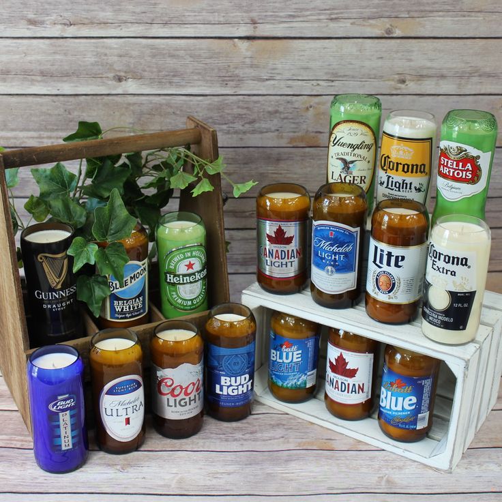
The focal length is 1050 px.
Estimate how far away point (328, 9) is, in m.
1.25
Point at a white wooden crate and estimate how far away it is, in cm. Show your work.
Pixel: (453, 382)
Opposite edges: (256, 335), (494, 402)
Size in the image = √((494 - 256)² + (402 - 335)²) = 247 px
Actual size ≈ 26.5 cm
Distance = focal length · actual size / size in the image = 1050 · 26.5 / 247 = 112.7 cm
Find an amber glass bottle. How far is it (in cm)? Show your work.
Pixel: (397, 260)
Opposite edges: (390, 322), (402, 200)
Size in the image = √((402 - 390)² + (322 - 200)²) = 123 px
Actual size ≈ 12.7 cm
Distance = focal length · actual size / size in the image = 1050 · 12.7 / 123 = 108.4 cm
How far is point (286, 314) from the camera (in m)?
1.18
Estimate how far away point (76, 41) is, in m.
1.27
